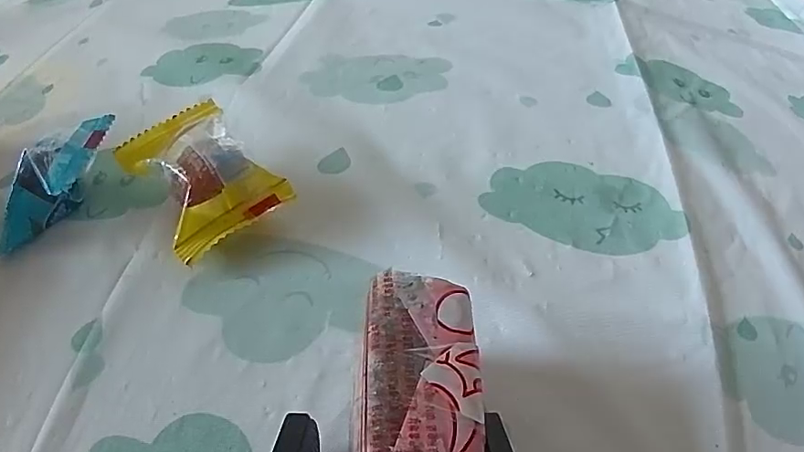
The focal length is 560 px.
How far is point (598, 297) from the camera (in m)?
0.16
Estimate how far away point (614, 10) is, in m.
0.29
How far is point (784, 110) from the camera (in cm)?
22.9
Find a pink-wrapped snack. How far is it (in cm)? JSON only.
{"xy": [418, 414], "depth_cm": 10.2}
